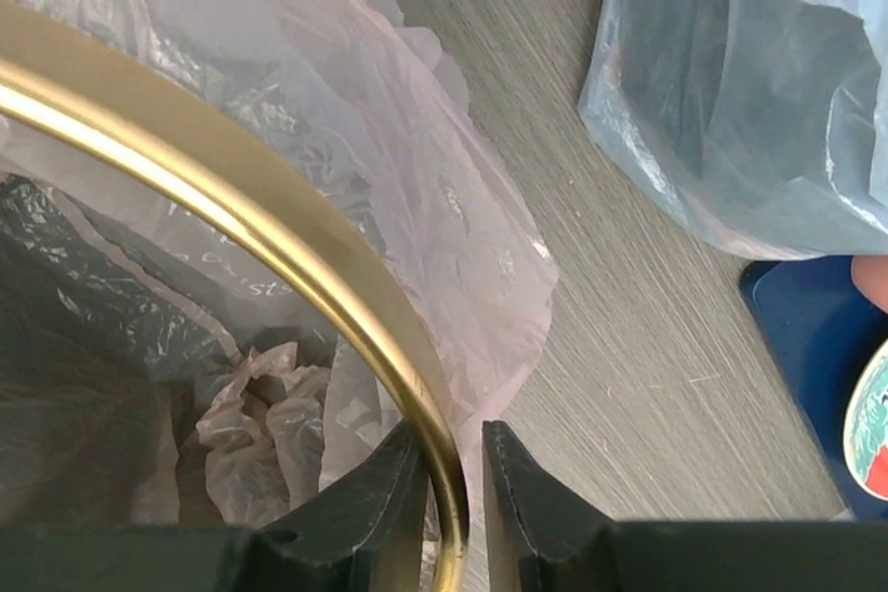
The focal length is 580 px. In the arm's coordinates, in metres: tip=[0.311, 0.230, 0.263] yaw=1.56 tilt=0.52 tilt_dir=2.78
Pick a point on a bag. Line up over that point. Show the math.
Bag: at (773, 122)
Going straight down, the gripper lands at: (452, 425)
Gap right in the picture ≈ 0.136 m
Gap up in the picture ≈ 0.074 m
Picture right, in the arm's axes = (cos(yaw), sin(yaw)) = (cos(1.56), sin(1.56)) = (0.011, 1.000)
Picture up, in the arm's axes = (-sin(yaw), cos(yaw)) = (-1.000, 0.011)
Move = gap right * picture right + gap up * picture up = 0.136 * (0.011, 1.000) + 0.074 * (-1.000, 0.011) = (-0.073, 0.137) m
Goal = tip + move = (0.311, 0.230) + (-0.073, 0.137) = (0.238, 0.367) m
Length of the move = sqrt((-0.073)^2 + 0.137^2) = 0.155 m
Lined up to begin with (within 0.02 m)? 0.155 >= 0.02, so no
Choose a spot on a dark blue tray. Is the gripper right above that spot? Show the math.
Dark blue tray: at (822, 330)
Going straight down, the gripper lands at: (452, 425)
Gap right in the picture ≈ 0.343 m
Gap up in the picture ≈ -0.077 m (measured parallel to the ground, though from here the point appears above the landing spot)
Picture right, in the arm's axes = (cos(yaw), sin(yaw)) = (cos(1.56), sin(1.56)) = (0.011, 1.000)
Picture up, in the arm's axes = (-sin(yaw), cos(yaw)) = (-1.000, 0.011)
Move = gap right * picture right + gap up * picture up = 0.343 * (0.011, 1.000) + (-0.077) * (-1.000, 0.011) = (0.081, 0.342) m
Goal = tip + move = (0.311, 0.230) + (0.081, 0.342) = (0.392, 0.572) m
Length of the move = sqrt(0.081^2 + 0.342^2) = 0.351 m
Lined up (within 0.02 m)? 0.351 >= 0.02, so no
